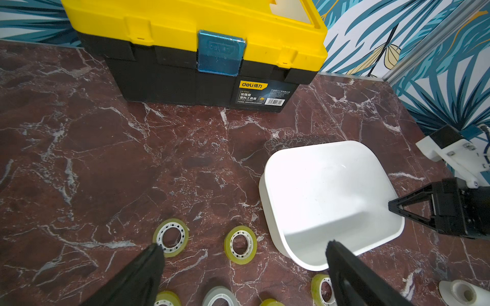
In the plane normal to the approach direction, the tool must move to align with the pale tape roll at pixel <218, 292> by 34 millimetres left and 164 millimetres down.
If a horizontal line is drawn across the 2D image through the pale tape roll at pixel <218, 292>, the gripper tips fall above it.
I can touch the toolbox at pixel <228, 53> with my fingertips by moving 23 millimetres left, 95 millimetres up and 221 millimetres forward.
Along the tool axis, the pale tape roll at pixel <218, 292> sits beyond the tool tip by 59 millimetres.
